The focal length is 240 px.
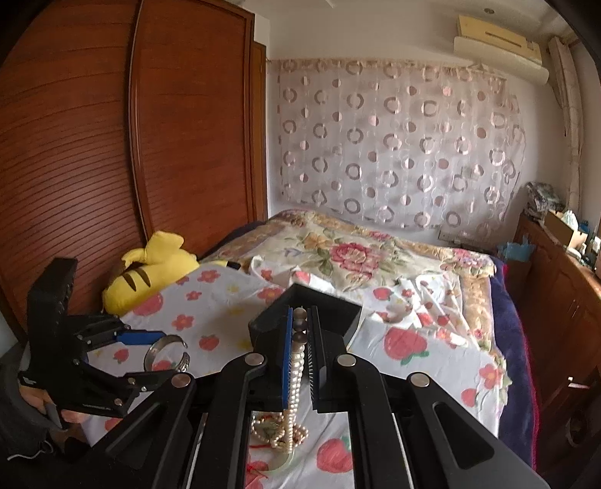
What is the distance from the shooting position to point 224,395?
58 mm

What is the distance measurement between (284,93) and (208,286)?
82.30 inches

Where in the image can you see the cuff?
[155, 351]

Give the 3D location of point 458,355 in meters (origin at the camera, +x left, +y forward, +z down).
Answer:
(-0.266, 0.299, 0.182)

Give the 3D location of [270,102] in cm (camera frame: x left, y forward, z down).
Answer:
(28.8, 200.7, -139.6)

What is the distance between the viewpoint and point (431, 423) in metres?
0.044

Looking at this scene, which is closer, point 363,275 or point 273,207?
point 363,275

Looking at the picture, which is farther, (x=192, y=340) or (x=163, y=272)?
(x=163, y=272)

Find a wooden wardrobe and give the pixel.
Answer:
(90,149)

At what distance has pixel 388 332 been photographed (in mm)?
364

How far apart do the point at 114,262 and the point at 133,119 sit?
1.821 ft

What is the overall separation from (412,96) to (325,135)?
84.5cm

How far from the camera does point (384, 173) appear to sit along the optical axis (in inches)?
72.77

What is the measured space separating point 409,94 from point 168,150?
5.752 ft

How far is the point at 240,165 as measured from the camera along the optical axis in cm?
125.7

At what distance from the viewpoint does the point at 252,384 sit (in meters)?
0.069

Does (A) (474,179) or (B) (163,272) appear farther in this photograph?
(A) (474,179)

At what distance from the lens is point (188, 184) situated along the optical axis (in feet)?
3.211

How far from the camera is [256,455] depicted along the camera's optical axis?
186 mm

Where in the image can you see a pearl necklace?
(296, 368)
